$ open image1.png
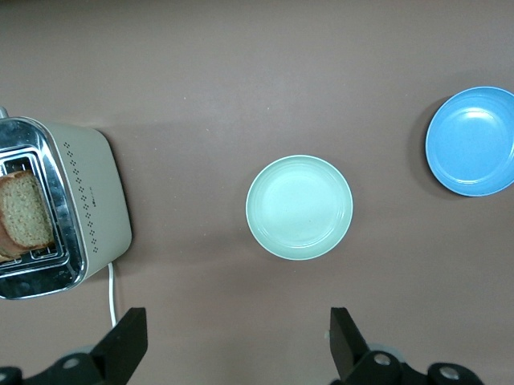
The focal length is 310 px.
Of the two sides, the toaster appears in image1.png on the left.
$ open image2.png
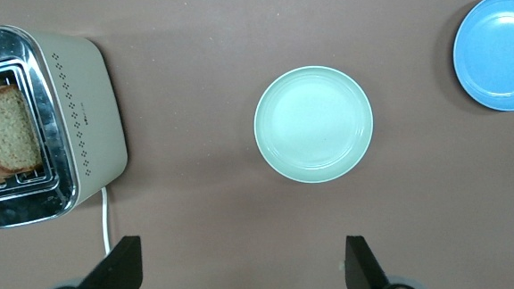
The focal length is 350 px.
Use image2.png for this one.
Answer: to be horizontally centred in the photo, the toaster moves right.
